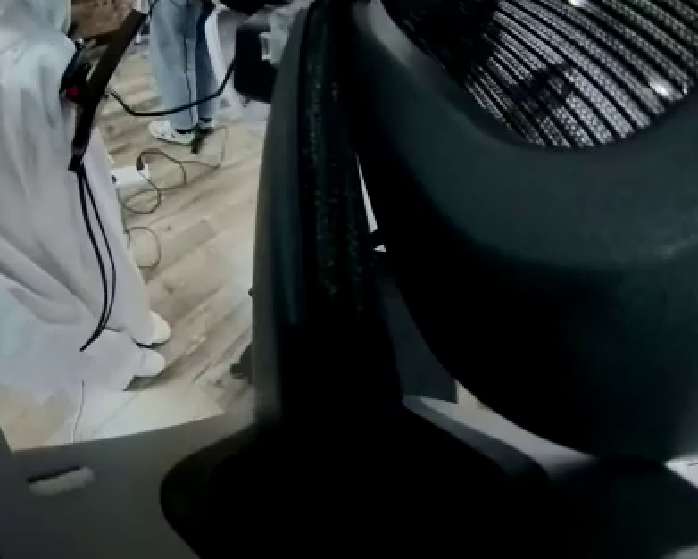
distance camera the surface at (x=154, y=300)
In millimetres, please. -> About 888 millimeters from the camera.
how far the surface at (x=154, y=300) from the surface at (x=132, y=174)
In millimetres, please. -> 617 millimeters or so.
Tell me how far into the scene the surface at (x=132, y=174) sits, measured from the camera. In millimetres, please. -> Approximately 987 millimeters.
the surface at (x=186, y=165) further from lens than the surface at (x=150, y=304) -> yep
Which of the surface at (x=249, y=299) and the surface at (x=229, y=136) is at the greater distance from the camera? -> That's the surface at (x=229, y=136).
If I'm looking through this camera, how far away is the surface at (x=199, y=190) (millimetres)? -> Around 1134 millimeters.
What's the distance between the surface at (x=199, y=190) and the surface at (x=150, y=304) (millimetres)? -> Around 572 millimeters, point to point.
